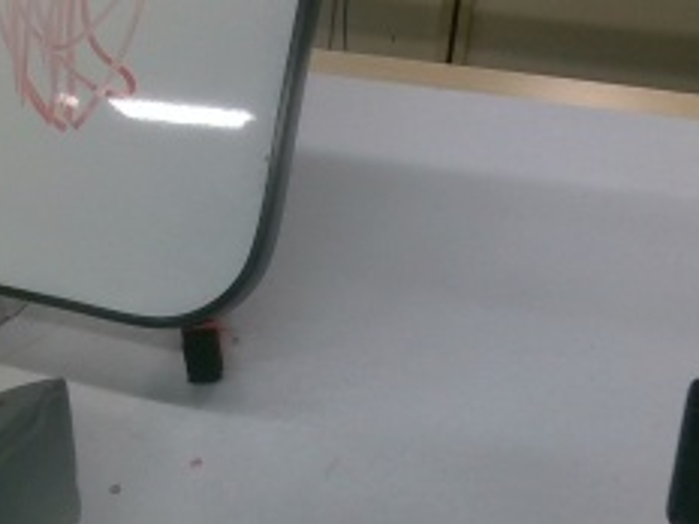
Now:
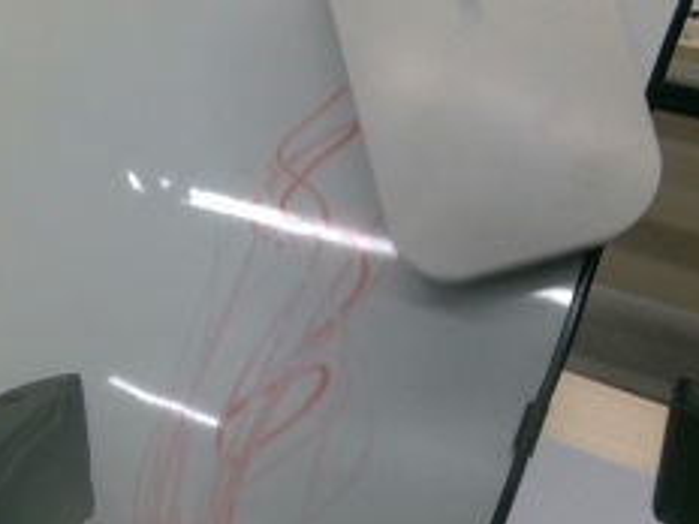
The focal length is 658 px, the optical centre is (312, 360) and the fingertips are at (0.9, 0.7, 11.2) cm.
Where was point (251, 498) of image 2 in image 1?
out of view
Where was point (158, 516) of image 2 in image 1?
[18, 2]
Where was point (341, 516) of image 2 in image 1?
out of view
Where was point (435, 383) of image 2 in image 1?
out of view
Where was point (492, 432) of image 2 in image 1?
out of view
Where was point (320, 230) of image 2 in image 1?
out of view
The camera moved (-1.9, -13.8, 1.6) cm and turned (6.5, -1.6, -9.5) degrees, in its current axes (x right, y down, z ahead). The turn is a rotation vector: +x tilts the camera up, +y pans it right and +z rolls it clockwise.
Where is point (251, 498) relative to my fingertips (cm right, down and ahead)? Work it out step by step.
Same point in image 1: out of view, so can't triangulate
Depth ≈ 17.8 cm
Right of the camera = (x - centre x) · depth / focal length = (251 - 312) · 17.8 / 658 = -1.7 cm
Down from the camera = (y - centre y) · depth / focal length = (498 - 360) · 17.8 / 658 = 3.7 cm
From the fingertips = (right, down, depth) - fingertips = (-1.7, 3.7, 17.8) - (0.9, 0.7, 11.2) = (-2.6, 3.0, 6.6) cm
Is that point where the fingertips would close? no
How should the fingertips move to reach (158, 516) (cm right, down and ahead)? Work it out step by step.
Same point in image 1: (18, 2)
Lens distortion: small
Without the rotation = (18, 2) rotated by (-6.5, 1.6, 9.5) degrees = (108, 58)
Disparity in y = 58 - 516 = -458 px
Pixels from centre = 58 - 360 = -302 px
Depth = (focal length · move down - pixels from centre · move ahead) / disparity = (658 · (-13.8) - (-302) · 1.6) / (-458) = (-9080.4 - (-483.2)) / (-458) = -8597.2 / (-458) = 18.8 cm
Right of the camera = (x - centre x) · depth / focal length = (158 - 312) · 18.8 / 658 = -4.4 cm
Down from the camera = (y - centre y) · depth / focal length = (516 - 360) · 18.8 / 658 = 4.5 cm
From the fingertips = (right, down, depth) - fingertips = (-4.4, 4.5, 18.8) - (0.9, 0.7, 11.2) = (-5.3, 3.8, 7.6) cm
Is that point where the fingertips would close? no
